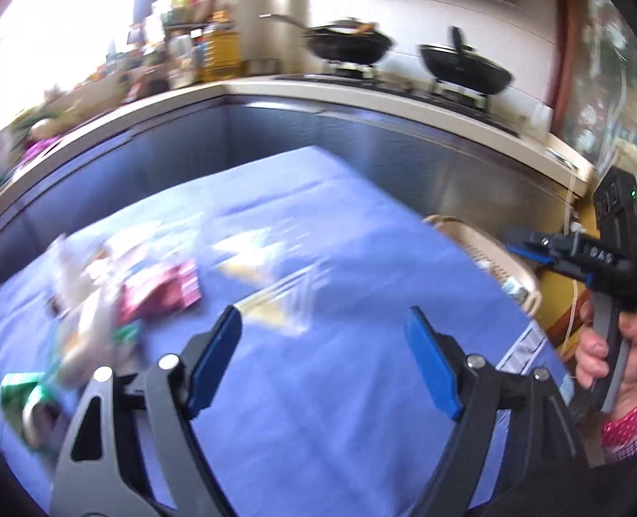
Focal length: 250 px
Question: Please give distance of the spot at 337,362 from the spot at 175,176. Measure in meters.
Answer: 0.777 m

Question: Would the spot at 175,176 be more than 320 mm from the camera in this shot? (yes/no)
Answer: yes

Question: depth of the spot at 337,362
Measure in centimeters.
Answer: 19.3 cm

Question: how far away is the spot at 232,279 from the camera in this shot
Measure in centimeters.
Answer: 23.2 cm

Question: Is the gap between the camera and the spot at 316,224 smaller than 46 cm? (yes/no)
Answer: yes

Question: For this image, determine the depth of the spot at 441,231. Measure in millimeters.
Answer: 531 mm

